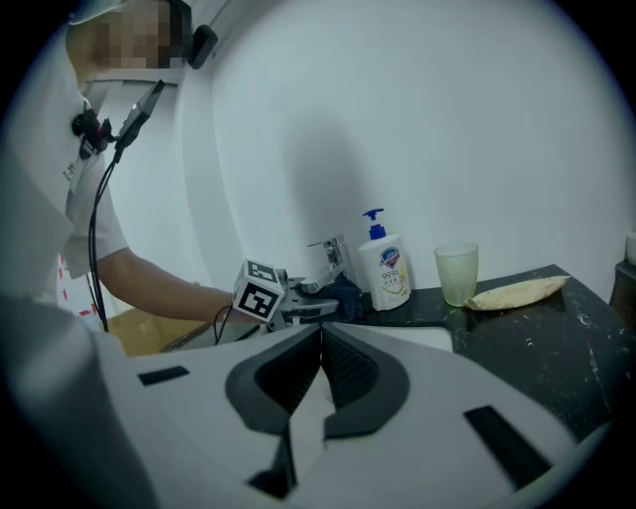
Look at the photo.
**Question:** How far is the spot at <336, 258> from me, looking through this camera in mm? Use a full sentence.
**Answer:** The distance from the camera to the spot at <336, 258> is 342 mm.

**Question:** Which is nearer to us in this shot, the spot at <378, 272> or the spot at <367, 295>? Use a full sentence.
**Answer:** Of the spot at <378, 272> and the spot at <367, 295>, nearest the camera position is the spot at <378, 272>.

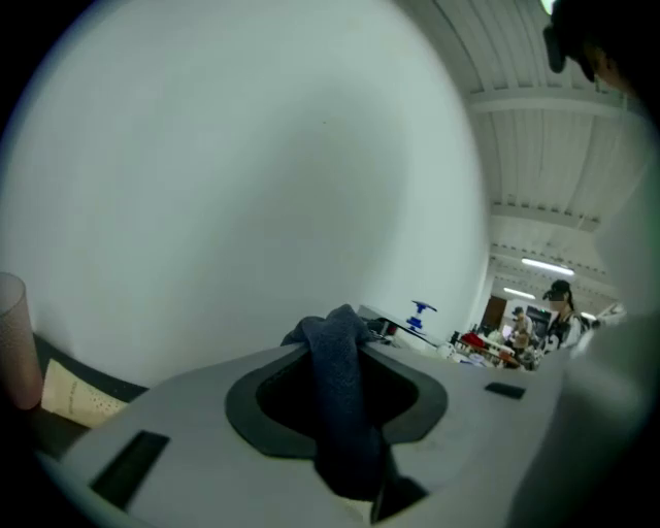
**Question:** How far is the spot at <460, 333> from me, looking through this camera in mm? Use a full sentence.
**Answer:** The distance from the camera to the spot at <460, 333> is 970 mm.

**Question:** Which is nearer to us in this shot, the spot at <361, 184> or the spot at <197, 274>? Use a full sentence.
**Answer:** Of the spot at <361, 184> and the spot at <197, 274>, nearest the camera position is the spot at <197, 274>.

